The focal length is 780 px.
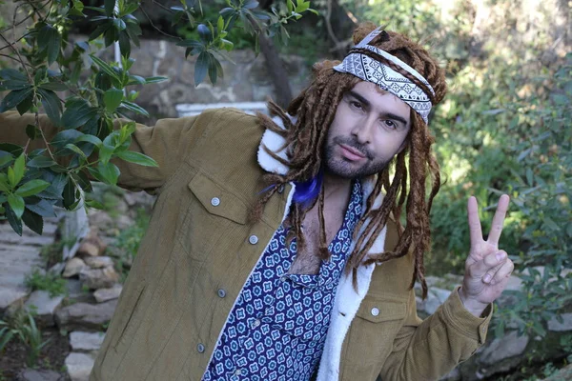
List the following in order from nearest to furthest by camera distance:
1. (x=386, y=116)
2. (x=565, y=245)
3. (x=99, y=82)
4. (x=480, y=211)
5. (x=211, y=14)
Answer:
(x=99, y=82)
(x=386, y=116)
(x=565, y=245)
(x=480, y=211)
(x=211, y=14)

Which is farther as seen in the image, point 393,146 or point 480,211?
point 480,211

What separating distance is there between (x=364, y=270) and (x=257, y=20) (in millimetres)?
808

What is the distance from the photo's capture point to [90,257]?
16.8 feet

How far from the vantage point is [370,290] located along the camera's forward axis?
2.43m

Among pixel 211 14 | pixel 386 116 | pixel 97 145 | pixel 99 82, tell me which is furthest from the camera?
pixel 211 14

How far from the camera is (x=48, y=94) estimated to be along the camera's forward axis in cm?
172

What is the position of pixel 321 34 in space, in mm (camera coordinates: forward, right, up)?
(8492, 388, 1691)

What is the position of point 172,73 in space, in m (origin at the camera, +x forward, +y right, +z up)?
(8.05, -1.17, 1.20)

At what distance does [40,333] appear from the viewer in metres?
4.39

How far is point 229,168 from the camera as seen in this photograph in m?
2.27

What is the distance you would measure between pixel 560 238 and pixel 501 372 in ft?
3.51

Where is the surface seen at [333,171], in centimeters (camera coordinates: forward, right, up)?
(224, 13, 5)

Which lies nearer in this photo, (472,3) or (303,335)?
(303,335)

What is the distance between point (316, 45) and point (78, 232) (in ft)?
13.4

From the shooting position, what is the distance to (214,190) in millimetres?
2213

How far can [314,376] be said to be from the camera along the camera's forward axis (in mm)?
2504

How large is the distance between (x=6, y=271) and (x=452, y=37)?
4.04m

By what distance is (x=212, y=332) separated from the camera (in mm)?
2164

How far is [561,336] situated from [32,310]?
2861 mm

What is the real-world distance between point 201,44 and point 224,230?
53 centimetres

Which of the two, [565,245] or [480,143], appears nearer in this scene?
[565,245]

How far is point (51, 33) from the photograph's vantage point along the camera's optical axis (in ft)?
6.21
